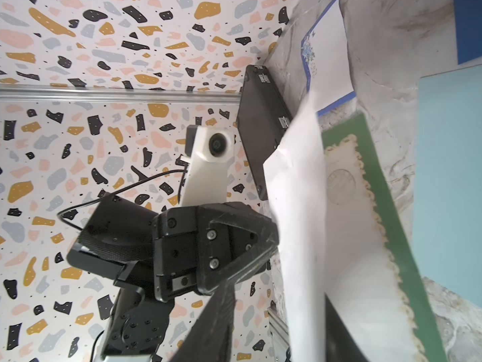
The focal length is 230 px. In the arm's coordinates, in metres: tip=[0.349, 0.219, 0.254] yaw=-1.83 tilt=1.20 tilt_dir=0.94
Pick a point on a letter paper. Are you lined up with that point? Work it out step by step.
Letter paper: pixel (353, 207)
Going straight down, the gripper lands at: (370, 264)
Offset right in the picture ≈ -0.014 m
Offset up in the picture ≈ 0.024 m
Picture right, in the arm's axes = (cos(yaw), sin(yaw)) = (cos(-1.83), sin(-1.83)) = (-0.256, -0.967)
Picture up, in the arm's axes = (-sin(yaw), cos(yaw)) = (0.967, -0.256)
Move = offset right · picture right + offset up · picture up = -0.014 · (-0.256, -0.967) + 0.024 · (0.967, -0.256) = (0.027, 0.007) m
Goal = tip + move = (0.349, 0.219) + (0.027, 0.007) = (0.376, 0.226) m
Distance to move = √(0.027² + 0.007²) = 0.028 m
Lined up (within 0.02 m)? 0.028 ≥ 0.02, so no
